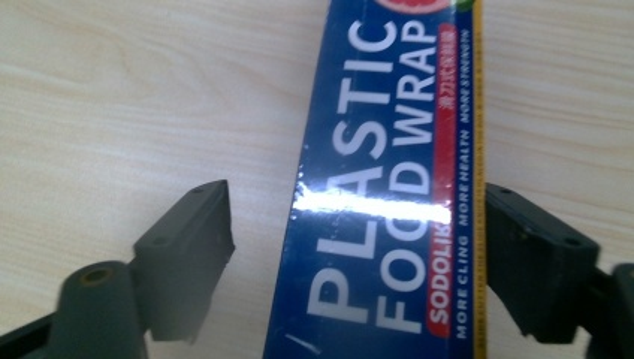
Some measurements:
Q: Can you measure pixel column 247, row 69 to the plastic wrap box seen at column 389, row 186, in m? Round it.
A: 0.10 metres.
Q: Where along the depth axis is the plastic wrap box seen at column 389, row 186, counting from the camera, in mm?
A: 81 millimetres.
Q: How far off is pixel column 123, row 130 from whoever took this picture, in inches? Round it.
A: 6 inches.
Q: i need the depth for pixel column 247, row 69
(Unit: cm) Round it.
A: 15 centimetres.
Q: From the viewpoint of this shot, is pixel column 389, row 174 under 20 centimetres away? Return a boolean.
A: True
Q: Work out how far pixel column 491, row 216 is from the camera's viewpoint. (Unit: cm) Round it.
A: 8 centimetres.
